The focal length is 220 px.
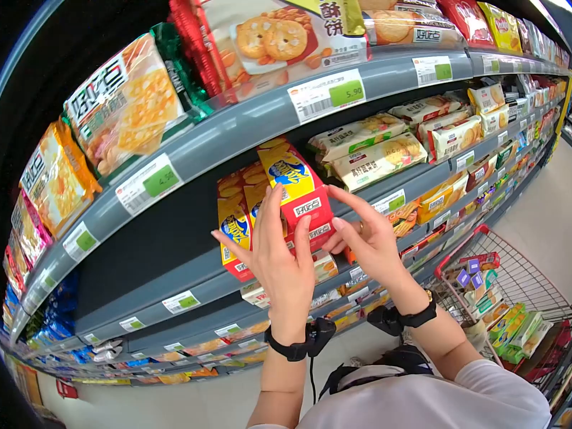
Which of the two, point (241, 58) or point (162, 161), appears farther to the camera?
point (162, 161)

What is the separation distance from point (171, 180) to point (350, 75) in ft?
0.704

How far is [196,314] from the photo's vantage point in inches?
21.84

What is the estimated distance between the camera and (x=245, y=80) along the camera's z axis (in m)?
0.174

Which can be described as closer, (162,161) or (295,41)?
(295,41)

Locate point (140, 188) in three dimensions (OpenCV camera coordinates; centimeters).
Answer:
(-15.5, -2.7, 19.5)

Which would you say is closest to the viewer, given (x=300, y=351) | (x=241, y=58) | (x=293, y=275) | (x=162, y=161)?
(x=241, y=58)

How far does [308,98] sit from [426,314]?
1.051ft

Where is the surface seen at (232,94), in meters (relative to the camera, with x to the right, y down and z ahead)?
(-0.052, -0.111, 0.180)

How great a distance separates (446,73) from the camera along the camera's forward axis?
7.78 inches

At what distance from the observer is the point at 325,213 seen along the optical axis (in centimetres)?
27.2

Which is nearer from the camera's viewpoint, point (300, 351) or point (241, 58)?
point (241, 58)

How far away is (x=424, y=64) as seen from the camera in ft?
0.622

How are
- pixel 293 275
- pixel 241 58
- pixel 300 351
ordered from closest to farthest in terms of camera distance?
pixel 241 58
pixel 293 275
pixel 300 351

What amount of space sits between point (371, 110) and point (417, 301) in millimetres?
571

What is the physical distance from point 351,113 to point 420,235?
0.424 meters

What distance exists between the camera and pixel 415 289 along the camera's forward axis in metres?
0.253

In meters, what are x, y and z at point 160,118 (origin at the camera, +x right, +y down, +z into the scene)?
(-0.122, -0.090, 0.170)

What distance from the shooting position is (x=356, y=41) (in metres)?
0.168

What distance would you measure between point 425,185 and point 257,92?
0.377 metres

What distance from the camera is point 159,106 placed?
0.530 ft

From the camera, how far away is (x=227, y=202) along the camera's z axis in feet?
1.270

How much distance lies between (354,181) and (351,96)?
0.184m
